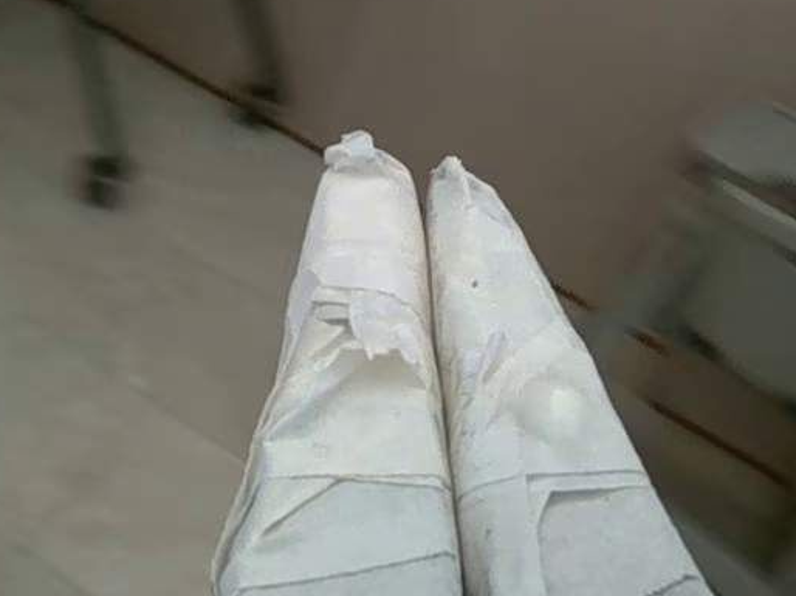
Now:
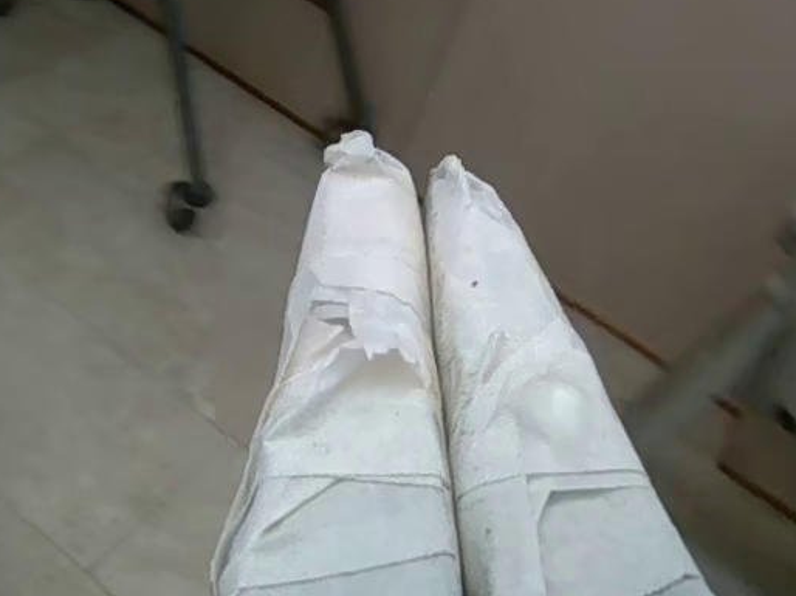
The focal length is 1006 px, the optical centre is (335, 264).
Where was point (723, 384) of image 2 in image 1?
[640, 316]
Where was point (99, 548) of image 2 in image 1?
[36, 526]
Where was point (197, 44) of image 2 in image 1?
[101, 15]
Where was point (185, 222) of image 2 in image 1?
[100, 195]
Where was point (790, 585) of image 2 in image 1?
[719, 509]
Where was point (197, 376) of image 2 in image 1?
[125, 349]
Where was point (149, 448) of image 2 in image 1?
[80, 423]
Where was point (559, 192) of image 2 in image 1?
[475, 142]
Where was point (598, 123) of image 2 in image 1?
[508, 70]
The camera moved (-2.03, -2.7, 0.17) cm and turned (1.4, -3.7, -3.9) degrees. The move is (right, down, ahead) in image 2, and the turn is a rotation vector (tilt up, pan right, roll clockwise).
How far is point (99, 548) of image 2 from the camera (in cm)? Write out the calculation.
Match in image 1: (36, 526)
Lens distortion: small
With the camera's turn undone = (36, 526) rotated by (-1.4, 3.7, 3.9) degrees = (86, 529)
Disparity in y = 529 - 548 = -19 px
Pixels from centre = 529 - 264 = 265 px
Depth = (focal length * move down - pixels from centre * move ahead) / disparity = (1006 * (-2.7) - 265 * 0.17) / (-19) = (-2716.2 - 45.05) / (-19) = -2761.25 / (-19) = 145.3 cm
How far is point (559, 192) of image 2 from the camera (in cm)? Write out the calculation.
Match in image 1: (475, 142)
Lens distortion: small
With the camera's turn undone = (475, 142) rotated by (-1.4, 3.7, 3.9) degrees = (549, 178)
Disparity in y = 178 - 192 = -14 px
Pixels from centre = 178 - 264 = -86 px
Depth = (focal length * move down - pixels from centre * move ahead) / disparity = (1006 * (-2.7) - (-86) * 0.17) / (-14) = (-2716.2 - (-14.62)) / (-14) = -2701.58 / (-14) = 193.0 cm
